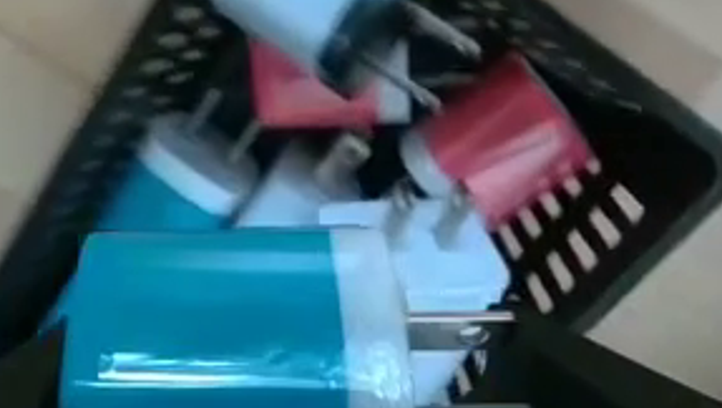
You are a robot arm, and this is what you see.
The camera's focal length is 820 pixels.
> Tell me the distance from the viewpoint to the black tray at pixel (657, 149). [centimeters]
17.7
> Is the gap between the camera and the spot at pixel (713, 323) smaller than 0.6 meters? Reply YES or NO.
YES
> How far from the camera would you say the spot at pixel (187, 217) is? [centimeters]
19.5
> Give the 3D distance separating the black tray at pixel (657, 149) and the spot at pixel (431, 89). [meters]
0.049
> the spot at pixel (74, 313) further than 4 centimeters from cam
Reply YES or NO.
YES
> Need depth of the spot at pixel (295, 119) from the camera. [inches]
7.1
